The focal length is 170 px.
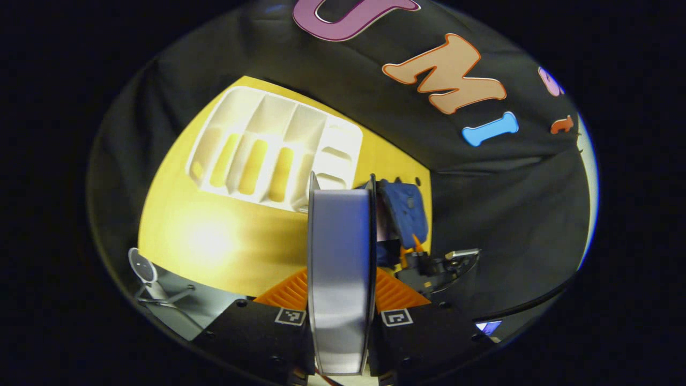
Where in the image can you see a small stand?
[147, 276]

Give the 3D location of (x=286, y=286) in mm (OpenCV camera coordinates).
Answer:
(-38, 68, 97)

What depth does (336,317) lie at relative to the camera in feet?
0.25

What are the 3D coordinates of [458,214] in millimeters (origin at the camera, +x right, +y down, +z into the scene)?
(678, 117, 850)

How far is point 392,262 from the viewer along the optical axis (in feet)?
1.79

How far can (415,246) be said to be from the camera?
1.462ft

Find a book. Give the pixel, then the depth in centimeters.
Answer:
(338, 268), 8.9 centimeters

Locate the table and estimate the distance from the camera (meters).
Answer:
[214, 240], 0.325 meters

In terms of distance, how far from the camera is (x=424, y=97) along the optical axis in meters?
0.42

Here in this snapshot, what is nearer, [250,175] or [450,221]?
[250,175]

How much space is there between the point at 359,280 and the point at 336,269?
0.60 inches

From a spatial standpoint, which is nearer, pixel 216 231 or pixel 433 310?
pixel 433 310

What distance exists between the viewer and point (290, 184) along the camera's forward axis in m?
0.47

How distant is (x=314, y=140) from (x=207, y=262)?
0.45m

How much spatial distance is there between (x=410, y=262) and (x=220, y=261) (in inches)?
19.47

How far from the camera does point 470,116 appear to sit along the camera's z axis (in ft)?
1.41

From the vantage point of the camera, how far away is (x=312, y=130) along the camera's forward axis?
407mm

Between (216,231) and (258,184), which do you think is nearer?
(216,231)

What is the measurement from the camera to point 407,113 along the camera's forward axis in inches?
20.63

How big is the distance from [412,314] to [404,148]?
84.6 centimetres

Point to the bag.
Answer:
(405, 214)
